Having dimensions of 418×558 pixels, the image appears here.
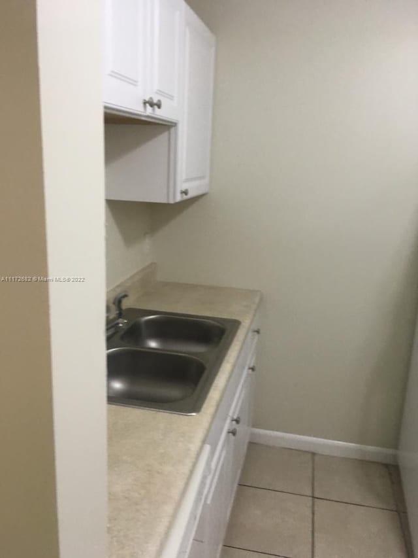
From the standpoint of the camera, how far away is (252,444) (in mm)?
2844

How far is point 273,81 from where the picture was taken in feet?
7.82

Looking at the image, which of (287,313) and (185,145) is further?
(287,313)

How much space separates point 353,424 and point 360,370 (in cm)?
32

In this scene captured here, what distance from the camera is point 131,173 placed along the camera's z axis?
1.97m

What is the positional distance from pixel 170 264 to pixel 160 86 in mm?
1219

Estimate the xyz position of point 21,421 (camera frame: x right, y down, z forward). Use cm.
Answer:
(-22, 17, 58)

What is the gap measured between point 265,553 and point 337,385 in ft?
3.11

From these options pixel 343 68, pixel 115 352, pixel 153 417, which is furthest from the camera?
pixel 343 68

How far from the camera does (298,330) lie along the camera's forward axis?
2.67 metres

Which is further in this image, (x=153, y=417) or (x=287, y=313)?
(x=287, y=313)

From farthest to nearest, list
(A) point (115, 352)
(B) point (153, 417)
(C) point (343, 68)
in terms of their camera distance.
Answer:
(C) point (343, 68) → (A) point (115, 352) → (B) point (153, 417)

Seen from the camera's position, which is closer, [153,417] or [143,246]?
[153,417]

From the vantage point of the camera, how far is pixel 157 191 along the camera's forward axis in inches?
77.0

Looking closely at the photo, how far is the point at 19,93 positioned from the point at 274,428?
262 centimetres

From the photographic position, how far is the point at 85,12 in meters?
0.57

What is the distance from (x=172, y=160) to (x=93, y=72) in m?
1.33

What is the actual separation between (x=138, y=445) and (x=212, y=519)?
548mm

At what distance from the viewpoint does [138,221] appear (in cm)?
253

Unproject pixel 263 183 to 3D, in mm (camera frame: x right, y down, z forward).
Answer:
(278, -485, 2514)

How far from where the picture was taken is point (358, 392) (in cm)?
268

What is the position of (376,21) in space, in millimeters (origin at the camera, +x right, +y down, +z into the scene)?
(757, -1163, 2230)

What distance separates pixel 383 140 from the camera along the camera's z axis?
7.70 ft
